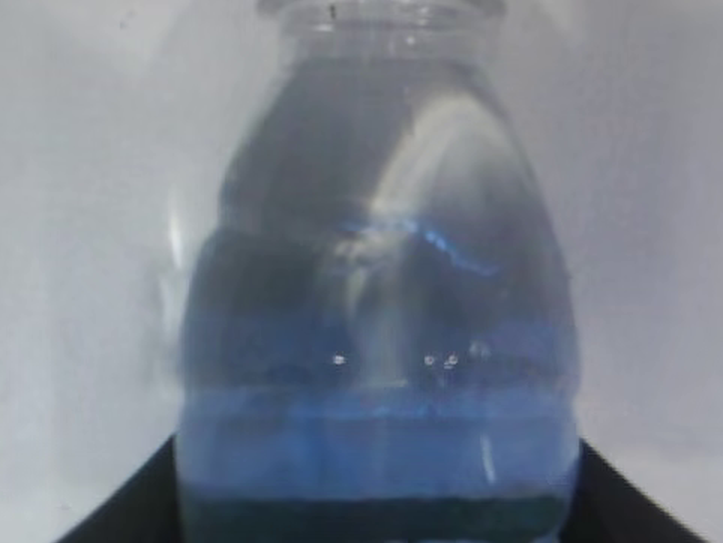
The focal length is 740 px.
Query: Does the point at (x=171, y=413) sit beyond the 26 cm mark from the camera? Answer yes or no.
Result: No
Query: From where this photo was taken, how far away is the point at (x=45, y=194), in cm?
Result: About 12.6 cm
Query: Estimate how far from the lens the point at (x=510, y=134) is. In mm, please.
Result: About 129 mm
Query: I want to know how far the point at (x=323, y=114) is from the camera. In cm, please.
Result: About 12.7 cm
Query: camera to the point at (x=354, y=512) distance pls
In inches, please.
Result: About 3.3 in
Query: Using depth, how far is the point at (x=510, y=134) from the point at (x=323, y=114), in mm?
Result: About 33 mm
